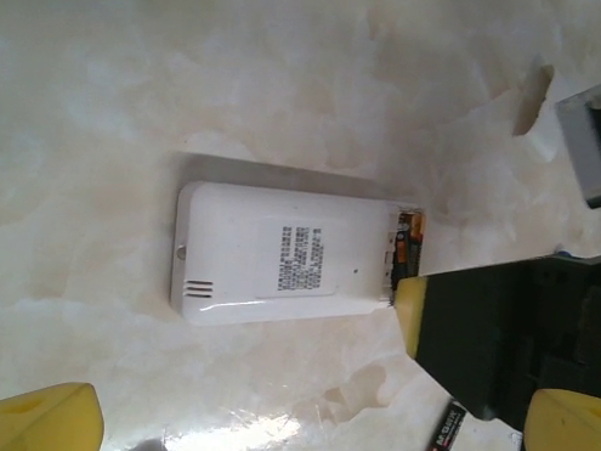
please estimate depth for the spot at column 335, row 107
Say it as you would aloud.
Two hundred eighteen millimetres.
please estimate depth for the spot at column 179, row 415
Say it as you would aloud.
One hundred ninety-one millimetres.
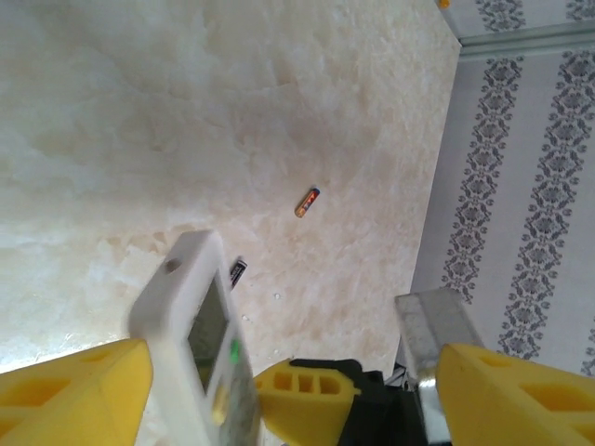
please estimate depth for the spot at column 280, row 62
Say it as you would aloud.
Three hundred sixty-two millimetres.
please estimate depth for the spot at column 52, row 389
Say it as you would aloud.
Seventy-one millimetres.
